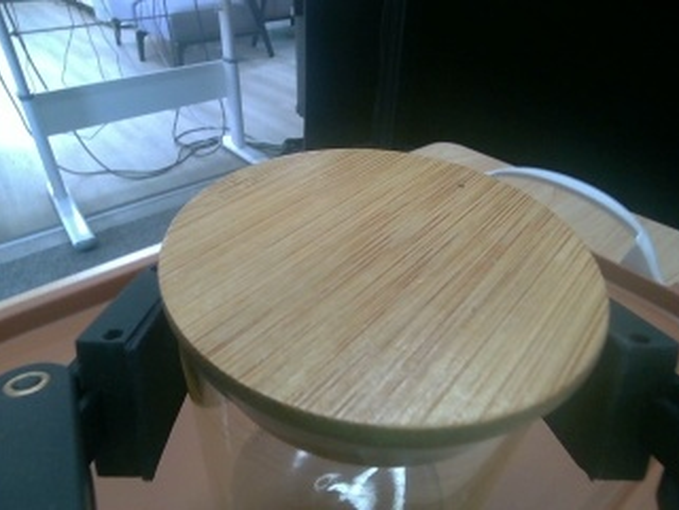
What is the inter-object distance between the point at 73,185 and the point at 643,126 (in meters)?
1.84

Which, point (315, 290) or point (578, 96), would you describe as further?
point (578, 96)

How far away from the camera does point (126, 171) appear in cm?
184.2

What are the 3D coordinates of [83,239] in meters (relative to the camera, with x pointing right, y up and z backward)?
(-0.836, 0.052, -1.453)

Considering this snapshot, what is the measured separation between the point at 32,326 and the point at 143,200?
168.7cm

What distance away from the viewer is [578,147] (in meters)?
0.97

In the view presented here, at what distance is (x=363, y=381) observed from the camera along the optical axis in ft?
0.15

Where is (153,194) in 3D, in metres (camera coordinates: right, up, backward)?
(-0.717, 0.233, -1.736)

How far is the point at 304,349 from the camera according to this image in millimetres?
49

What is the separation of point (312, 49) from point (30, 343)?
1.47 meters

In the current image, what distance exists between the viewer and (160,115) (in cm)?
231.0

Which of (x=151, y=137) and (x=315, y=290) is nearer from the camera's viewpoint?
(x=315, y=290)

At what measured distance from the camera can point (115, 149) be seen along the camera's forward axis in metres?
1.99

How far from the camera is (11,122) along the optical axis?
229.3 cm

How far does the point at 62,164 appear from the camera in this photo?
1.88 meters

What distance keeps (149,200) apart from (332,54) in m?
0.86

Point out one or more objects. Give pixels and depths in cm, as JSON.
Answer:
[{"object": "round bamboo lid", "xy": [382, 287], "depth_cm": 5.7}]

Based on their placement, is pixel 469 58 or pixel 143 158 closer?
pixel 469 58
